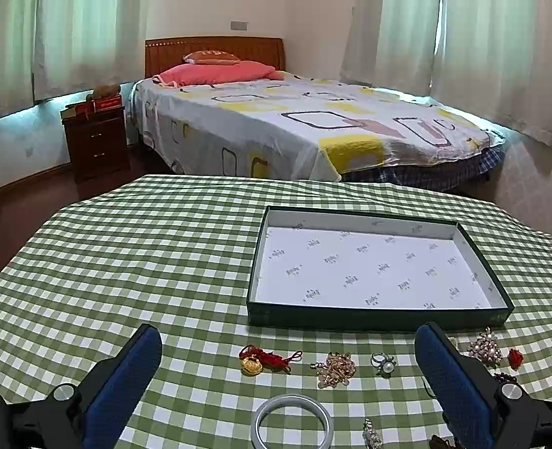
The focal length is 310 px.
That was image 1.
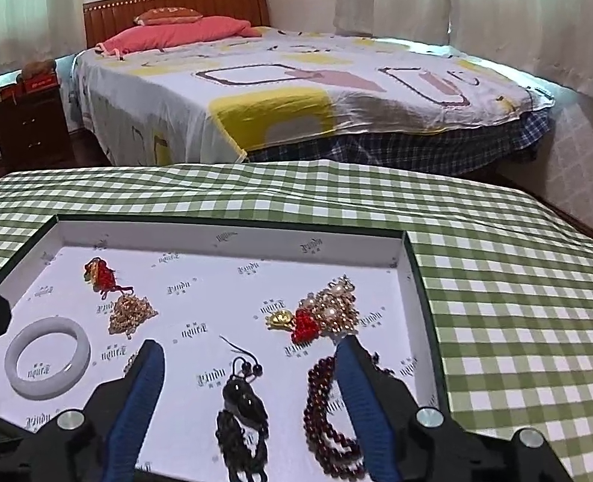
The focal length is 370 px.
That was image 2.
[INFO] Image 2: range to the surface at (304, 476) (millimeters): 163
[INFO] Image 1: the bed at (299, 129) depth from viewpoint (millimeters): 778
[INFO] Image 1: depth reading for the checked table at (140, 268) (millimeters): 387
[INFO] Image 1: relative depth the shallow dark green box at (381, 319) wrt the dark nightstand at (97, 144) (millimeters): -1529
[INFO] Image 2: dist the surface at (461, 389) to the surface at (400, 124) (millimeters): 622
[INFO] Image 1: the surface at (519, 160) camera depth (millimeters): 1335
